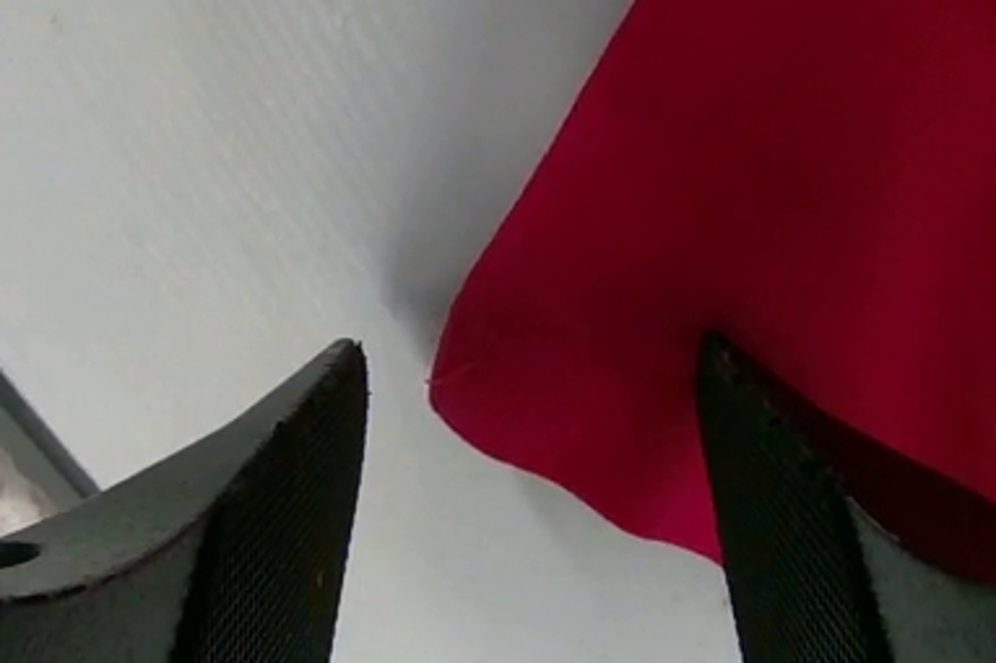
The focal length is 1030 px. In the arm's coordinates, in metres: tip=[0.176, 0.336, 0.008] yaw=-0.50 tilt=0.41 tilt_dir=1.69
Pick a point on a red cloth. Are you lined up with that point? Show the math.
Red cloth: at (968, 110)
Going straight down, the gripper lands at: (541, 328)
Error right in the image ≈ 0.051 m
Error up in the image ≈ 0.042 m
Image right, in the arm's axes = (cos(yaw), sin(yaw)) = (cos(-0.50), sin(-0.50)) = (0.878, -0.479)
Image up, in the arm's axes = (-sin(yaw), cos(yaw)) = (0.479, 0.878)
Move = error right · image right + error up · image up = 0.051 · (0.878, -0.479) + 0.042 · (0.479, 0.878) = (0.065, 0.012) m
Goal = tip + move = (0.176, 0.336) + (0.065, 0.012) = (0.241, 0.348) m
Distance to move = √(0.065² + 0.012²) = 0.066 m
Lined up (within 0.02 m)? 0.066 ≥ 0.02, so no
